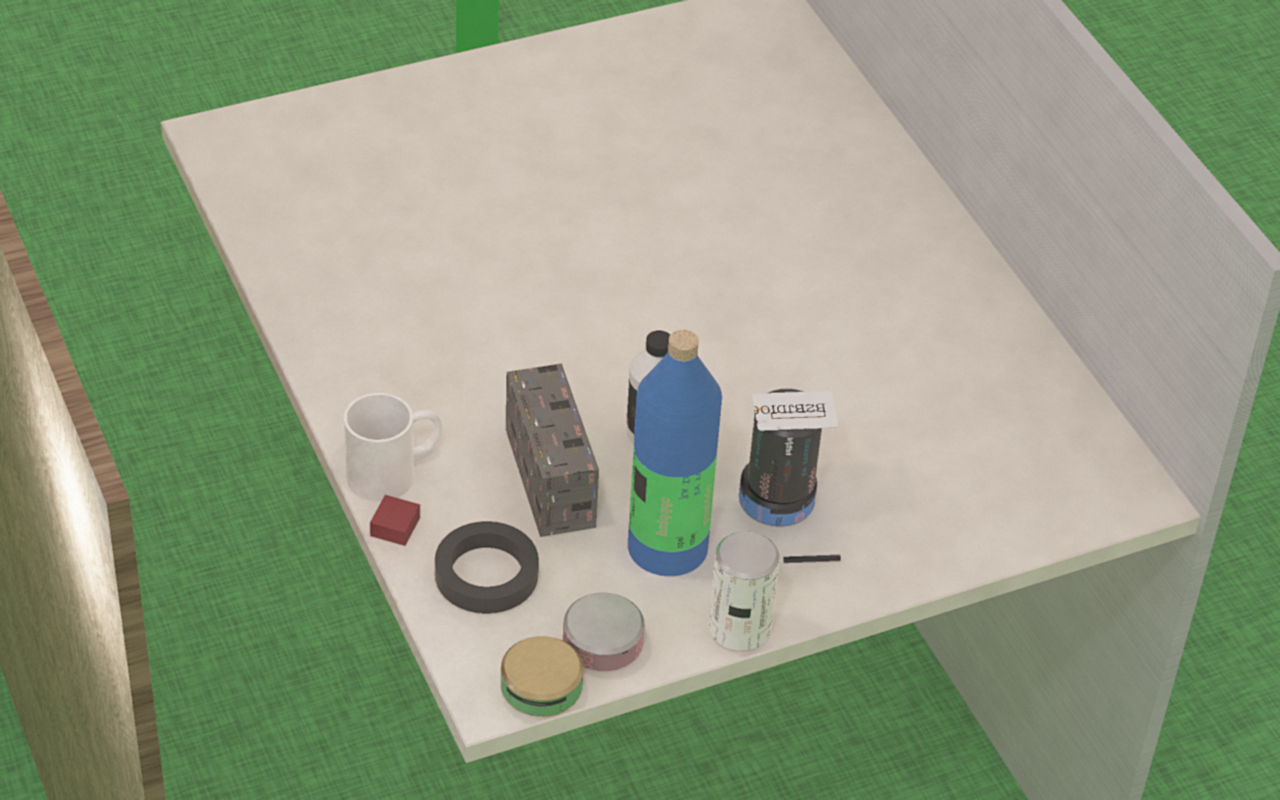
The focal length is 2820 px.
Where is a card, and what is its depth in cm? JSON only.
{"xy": [795, 410], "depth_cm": 301.0}
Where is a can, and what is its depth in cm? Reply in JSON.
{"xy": [783, 461], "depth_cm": 301.5}
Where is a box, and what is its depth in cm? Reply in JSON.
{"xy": [551, 450], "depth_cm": 302.5}
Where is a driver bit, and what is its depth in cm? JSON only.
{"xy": [811, 558], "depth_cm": 304.9}
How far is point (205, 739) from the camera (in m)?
3.768
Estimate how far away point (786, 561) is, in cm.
304.7
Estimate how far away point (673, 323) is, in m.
3.309
